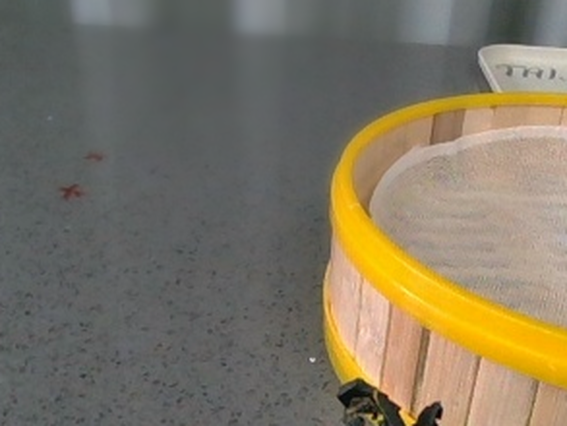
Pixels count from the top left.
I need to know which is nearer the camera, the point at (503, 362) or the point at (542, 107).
The point at (503, 362).
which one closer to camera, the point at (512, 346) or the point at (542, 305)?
The point at (512, 346).
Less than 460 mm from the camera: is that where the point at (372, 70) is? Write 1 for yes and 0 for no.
0
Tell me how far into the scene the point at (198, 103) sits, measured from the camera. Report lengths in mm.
Approximately 559 mm.
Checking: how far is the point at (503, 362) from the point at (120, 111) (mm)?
Approximately 388 mm.
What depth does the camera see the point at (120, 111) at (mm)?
Approximately 534 mm.
